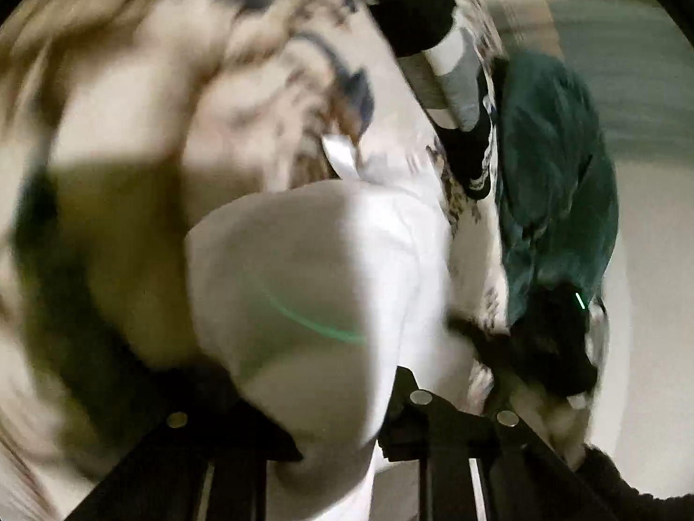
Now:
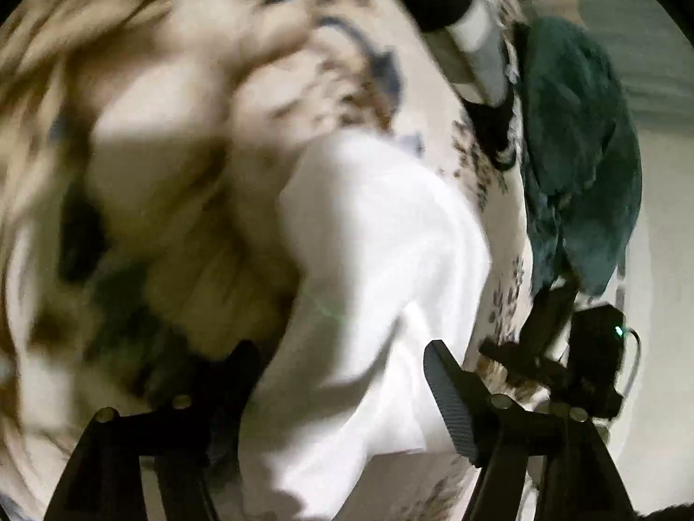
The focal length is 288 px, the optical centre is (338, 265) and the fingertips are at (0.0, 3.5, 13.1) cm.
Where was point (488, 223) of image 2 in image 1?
[459, 253]
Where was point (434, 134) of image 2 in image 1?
[403, 156]
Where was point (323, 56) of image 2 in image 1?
[293, 68]
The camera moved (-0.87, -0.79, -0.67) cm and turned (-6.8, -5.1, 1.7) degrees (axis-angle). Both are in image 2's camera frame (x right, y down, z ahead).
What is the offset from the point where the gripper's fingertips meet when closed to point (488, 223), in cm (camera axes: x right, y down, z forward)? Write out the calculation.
In image 1: (459, 253)
Lens distortion: too large to triangulate
Depth by eye: about 30.2 cm
Right of the camera: about 17.6 cm
Down from the camera: about -4.9 cm
From the fingertips = (right, down, depth) - fingertips = (17.6, -4.9, 30.2) - (0.0, 3.5, 13.1) = (17.6, -8.4, 17.1) cm
Between the fingers? no
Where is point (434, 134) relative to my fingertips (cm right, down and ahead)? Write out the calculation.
In image 1: (403, 156)
Lens distortion: too large to triangulate
Depth by eye: about 20.4 cm
Right of the camera: about 7.7 cm
Down from the camera: about -10.5 cm
From the fingertips = (right, down, depth) - fingertips = (7.7, -10.5, 20.4) - (0.0, 3.5, 13.1) = (7.7, -14.0, 7.3) cm
Between the fingers? no
